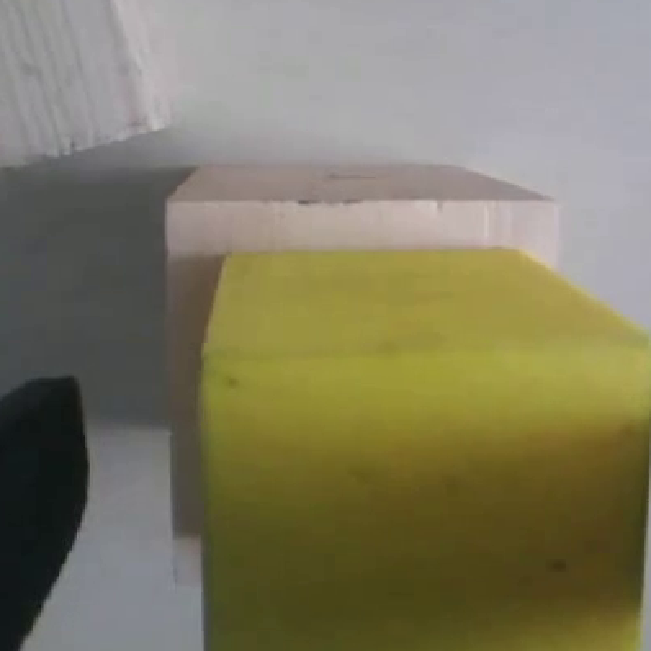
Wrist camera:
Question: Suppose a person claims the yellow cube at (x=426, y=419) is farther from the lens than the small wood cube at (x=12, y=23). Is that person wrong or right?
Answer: Wrong

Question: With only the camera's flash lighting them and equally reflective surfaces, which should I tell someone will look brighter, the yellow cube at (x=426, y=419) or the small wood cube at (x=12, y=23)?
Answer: The yellow cube

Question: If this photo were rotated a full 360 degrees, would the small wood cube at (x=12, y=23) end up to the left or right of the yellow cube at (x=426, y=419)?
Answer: Left

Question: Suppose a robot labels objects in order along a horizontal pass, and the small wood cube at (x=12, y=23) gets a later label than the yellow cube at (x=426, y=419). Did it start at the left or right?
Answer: Right

